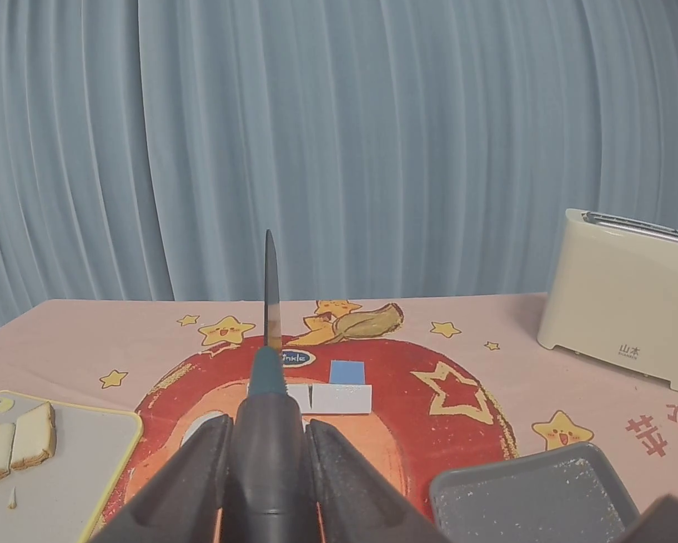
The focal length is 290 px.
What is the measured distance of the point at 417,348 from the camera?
0.358 m

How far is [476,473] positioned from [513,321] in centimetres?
28.1

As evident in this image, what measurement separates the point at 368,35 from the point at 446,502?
40.96 inches

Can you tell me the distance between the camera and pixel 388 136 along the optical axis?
84.5 centimetres

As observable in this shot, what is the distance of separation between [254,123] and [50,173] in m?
0.988

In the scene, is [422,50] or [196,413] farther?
[422,50]

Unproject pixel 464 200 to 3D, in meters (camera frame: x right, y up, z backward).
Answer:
(0.408, 0.222, -0.910)

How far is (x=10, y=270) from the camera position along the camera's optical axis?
0.949 m

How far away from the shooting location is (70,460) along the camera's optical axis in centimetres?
15.5

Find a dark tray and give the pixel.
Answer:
(534, 513)

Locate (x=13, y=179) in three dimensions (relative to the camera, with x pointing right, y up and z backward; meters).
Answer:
(-1.536, 0.476, -0.792)

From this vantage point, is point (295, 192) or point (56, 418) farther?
point (295, 192)

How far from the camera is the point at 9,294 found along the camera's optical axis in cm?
98.1

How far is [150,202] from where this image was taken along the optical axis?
88.2cm

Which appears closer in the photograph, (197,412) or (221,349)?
(197,412)

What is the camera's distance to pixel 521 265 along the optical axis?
102.1 centimetres

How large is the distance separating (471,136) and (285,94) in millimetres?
590

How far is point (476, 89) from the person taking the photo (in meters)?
0.805
